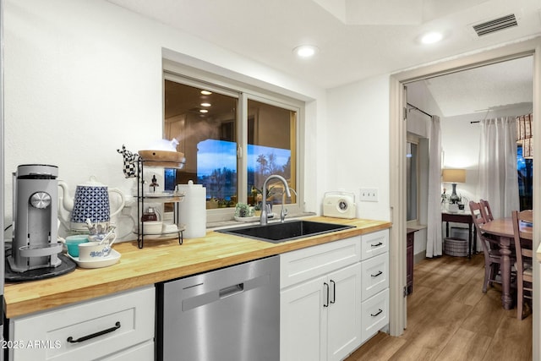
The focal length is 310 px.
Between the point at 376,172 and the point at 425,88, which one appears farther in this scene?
the point at 425,88

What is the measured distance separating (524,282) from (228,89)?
3.09 metres

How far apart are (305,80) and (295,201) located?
3.53 feet

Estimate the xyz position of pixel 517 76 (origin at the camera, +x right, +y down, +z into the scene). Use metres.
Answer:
(3.05, -1.28, 3.86)

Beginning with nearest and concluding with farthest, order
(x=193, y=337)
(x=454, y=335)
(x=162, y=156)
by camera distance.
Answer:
(x=193, y=337) → (x=162, y=156) → (x=454, y=335)

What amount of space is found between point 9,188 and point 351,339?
2.05 meters

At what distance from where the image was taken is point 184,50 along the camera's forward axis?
187 centimetres

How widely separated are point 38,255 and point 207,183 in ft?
4.24

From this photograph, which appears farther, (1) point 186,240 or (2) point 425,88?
(2) point 425,88

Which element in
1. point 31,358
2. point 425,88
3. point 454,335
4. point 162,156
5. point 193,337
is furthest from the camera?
point 425,88

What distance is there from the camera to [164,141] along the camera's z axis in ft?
5.38

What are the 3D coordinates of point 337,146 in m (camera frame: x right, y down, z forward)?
(0.61, -0.31, 2.84)

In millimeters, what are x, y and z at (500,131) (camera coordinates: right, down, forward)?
(3634, -776, 4945)

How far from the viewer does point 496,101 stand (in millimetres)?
4723

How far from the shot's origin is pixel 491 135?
5020mm

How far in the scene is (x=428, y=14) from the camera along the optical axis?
1711mm

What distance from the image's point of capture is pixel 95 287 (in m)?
0.95

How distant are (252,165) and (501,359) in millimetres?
2199

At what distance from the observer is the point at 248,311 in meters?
1.40

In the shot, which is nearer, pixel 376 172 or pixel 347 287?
pixel 347 287

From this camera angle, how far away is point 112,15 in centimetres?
158

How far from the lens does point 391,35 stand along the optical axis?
6.23 ft

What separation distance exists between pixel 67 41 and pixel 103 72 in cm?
19
